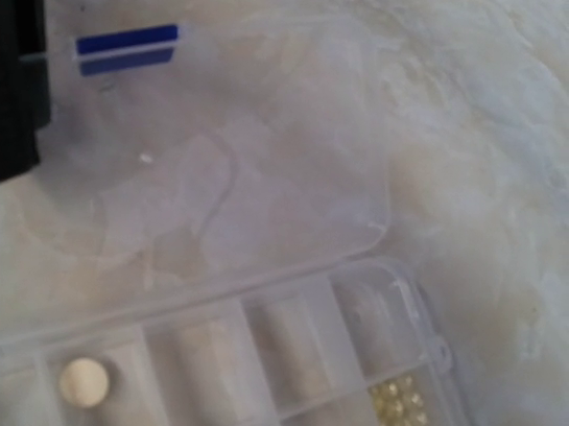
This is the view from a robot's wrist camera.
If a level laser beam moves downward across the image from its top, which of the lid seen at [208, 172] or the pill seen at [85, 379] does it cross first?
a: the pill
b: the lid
b
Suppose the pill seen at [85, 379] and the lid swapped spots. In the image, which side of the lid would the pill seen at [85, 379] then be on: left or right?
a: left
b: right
b
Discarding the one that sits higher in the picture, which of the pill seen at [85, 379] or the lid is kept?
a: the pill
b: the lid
a
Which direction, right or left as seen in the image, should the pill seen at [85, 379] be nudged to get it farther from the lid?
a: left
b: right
a
